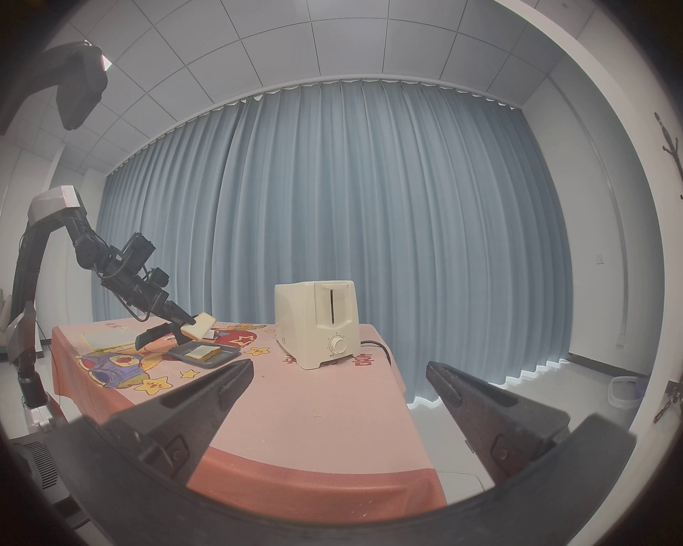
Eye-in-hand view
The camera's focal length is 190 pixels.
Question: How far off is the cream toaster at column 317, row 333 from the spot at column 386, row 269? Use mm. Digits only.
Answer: 937

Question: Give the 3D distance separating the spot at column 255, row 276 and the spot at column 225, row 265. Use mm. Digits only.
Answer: 265

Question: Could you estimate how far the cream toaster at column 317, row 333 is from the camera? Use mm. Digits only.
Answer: 322

